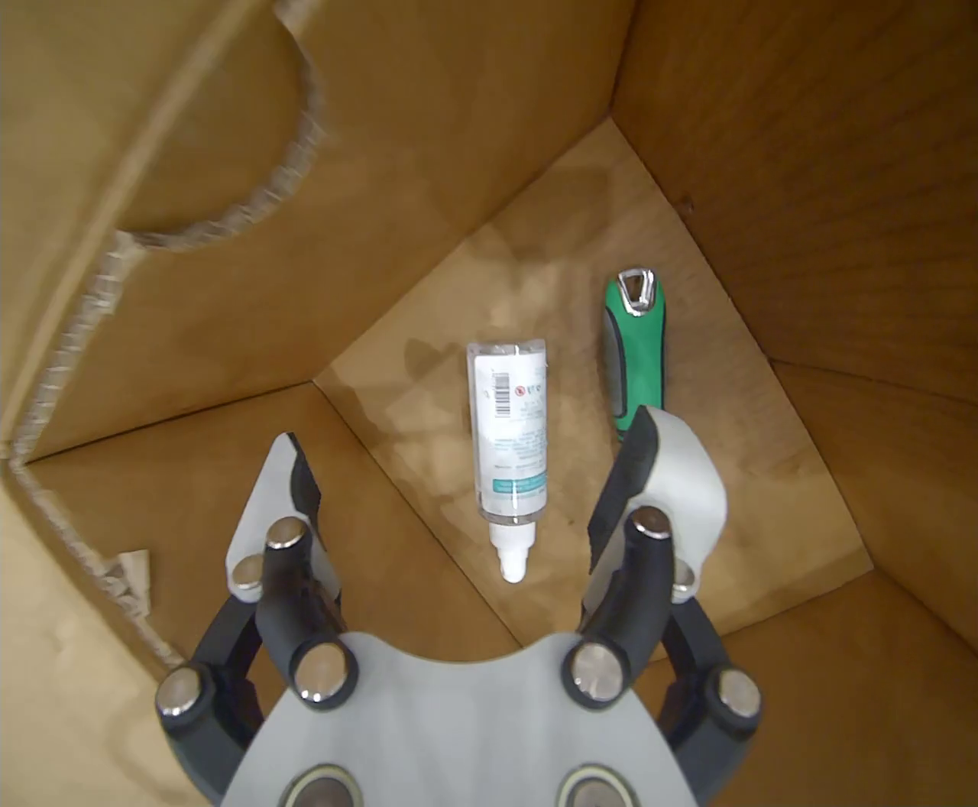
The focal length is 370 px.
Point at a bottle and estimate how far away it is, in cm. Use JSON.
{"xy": [507, 377], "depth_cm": 18.0}
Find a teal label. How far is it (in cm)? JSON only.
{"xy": [500, 486], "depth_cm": 19.6}
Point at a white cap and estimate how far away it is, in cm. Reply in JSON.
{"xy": [510, 539], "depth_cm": 20.7}
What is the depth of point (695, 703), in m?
0.069
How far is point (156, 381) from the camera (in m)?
0.128
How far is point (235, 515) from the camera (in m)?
0.163
